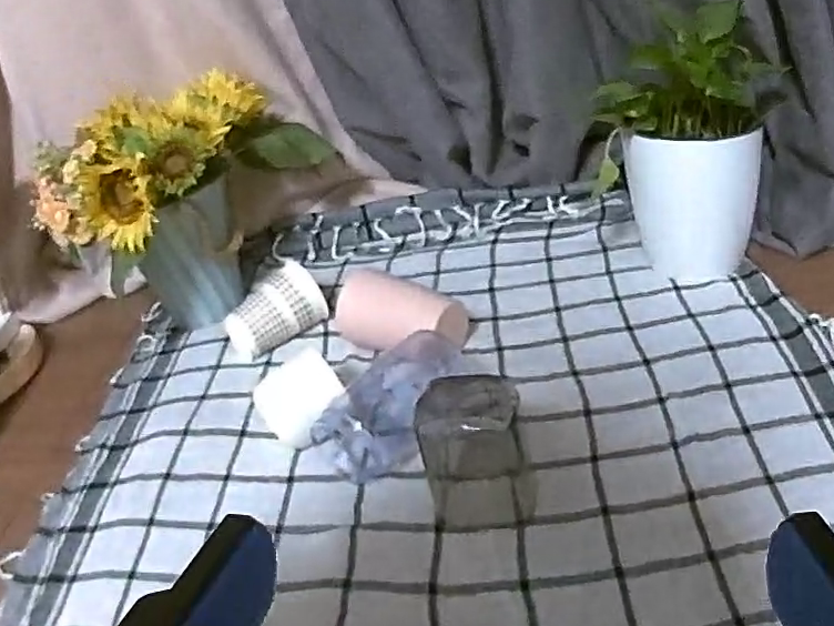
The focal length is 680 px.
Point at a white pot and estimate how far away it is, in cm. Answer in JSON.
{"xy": [688, 202], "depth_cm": 62.6}
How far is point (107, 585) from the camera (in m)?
0.424
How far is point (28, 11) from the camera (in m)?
0.600
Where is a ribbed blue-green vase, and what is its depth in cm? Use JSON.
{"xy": [178, 214], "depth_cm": 64.1}
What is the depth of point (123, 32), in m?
0.665
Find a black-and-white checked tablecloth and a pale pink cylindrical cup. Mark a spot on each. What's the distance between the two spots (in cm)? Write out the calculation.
Black-and-white checked tablecloth: at (621, 458), depth ~ 48.7 cm
Pale pink cylindrical cup: at (398, 314), depth ~ 59.7 cm
Offset across the image ~ 21.0 cm
Depth offset = 59.7 - 48.7 = 11.0 cm
Total distance = sqrt(offset across the image**2 + depth offset**2) = sqrt(21.0**2 + 11.0**2) = 23.7 cm
